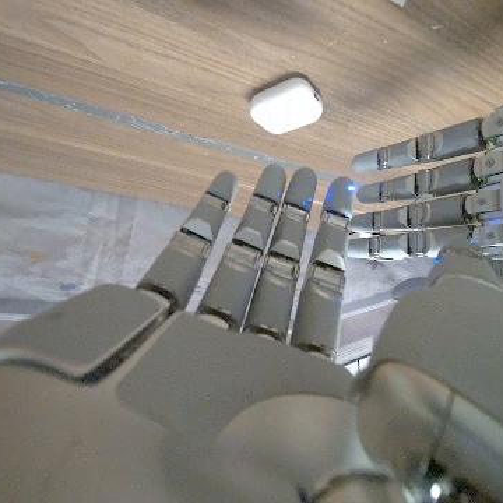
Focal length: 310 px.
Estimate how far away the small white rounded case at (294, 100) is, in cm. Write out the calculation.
Real span ≈ 6.1 cm
Opposite edges: (251, 118), (319, 91)
Apparent span = √((319 - 251)² + (118 - 91)²) = 73 px
Distance = focal length × real span / apparent span = 310 × 6.1 / 73 = 25.9 cm
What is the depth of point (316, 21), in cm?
20.0
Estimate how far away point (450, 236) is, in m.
0.203
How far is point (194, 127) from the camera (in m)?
0.326
